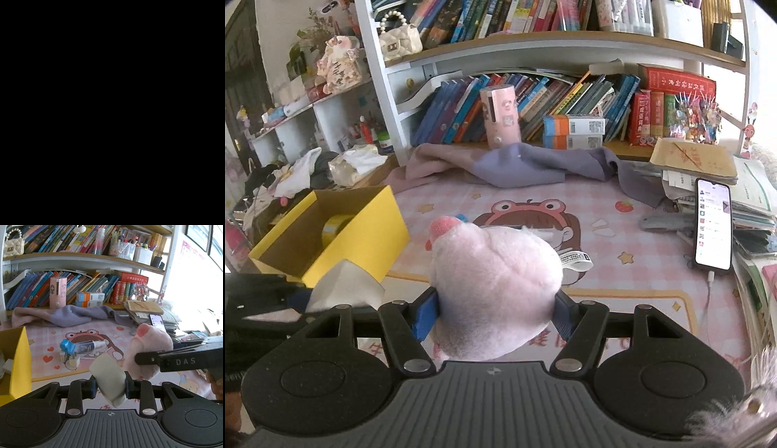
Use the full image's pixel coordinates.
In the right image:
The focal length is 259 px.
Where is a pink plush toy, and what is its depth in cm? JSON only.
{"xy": [494, 286], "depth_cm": 10.9}
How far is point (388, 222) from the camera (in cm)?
39.5
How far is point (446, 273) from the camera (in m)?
0.112
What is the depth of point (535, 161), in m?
0.532
